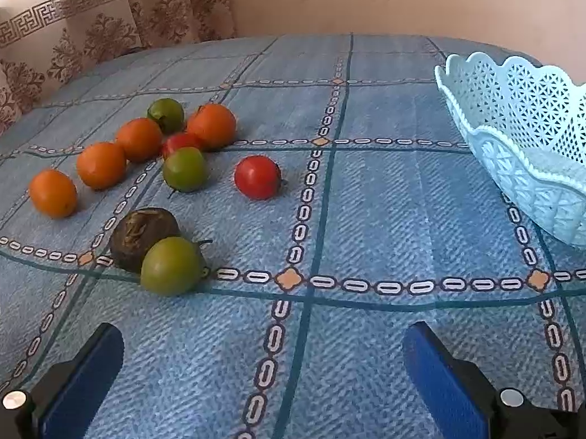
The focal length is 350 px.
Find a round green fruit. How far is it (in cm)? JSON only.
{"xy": [175, 263], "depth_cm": 15.7}
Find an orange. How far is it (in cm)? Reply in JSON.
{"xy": [103, 162], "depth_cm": 24.0}
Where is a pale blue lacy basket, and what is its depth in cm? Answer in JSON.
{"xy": [511, 114], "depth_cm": 20.5}
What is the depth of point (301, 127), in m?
0.274
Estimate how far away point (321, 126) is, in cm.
26.9
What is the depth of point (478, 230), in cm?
16.1
